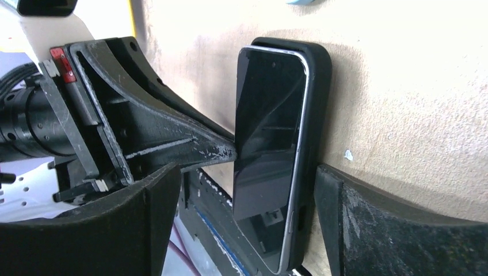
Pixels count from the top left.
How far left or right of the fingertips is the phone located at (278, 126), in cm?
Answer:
Roughly 1.9 cm right.
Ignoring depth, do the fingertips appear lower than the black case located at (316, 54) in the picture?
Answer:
Yes.
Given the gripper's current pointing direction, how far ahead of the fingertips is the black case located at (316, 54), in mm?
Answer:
Around 26 mm forward.
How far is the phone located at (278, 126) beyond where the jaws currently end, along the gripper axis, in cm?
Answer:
Around 1.6 cm to go.
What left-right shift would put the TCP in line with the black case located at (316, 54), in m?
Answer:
Probably 0.034 m right.
